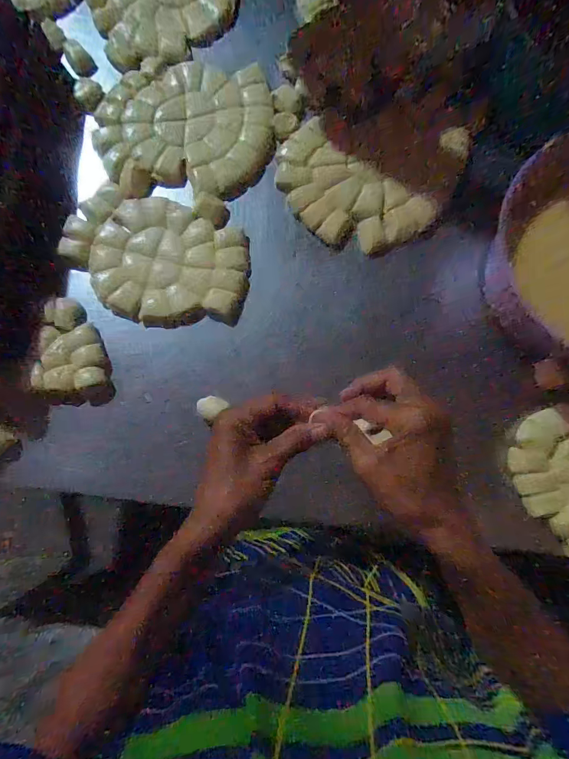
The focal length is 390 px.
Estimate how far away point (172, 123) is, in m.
0.52
